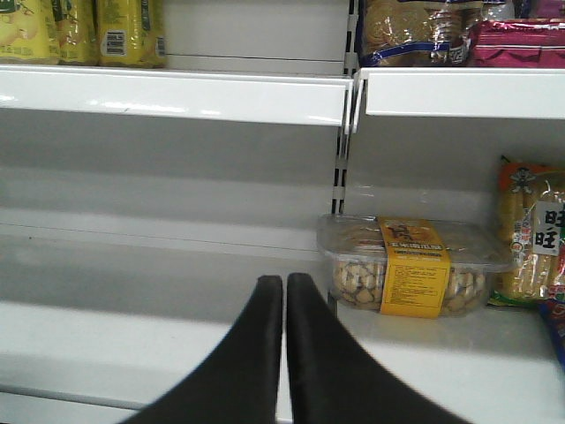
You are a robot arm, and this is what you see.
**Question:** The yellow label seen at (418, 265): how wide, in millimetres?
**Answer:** 74 millimetres

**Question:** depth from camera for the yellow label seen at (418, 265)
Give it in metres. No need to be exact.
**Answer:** 0.54 metres

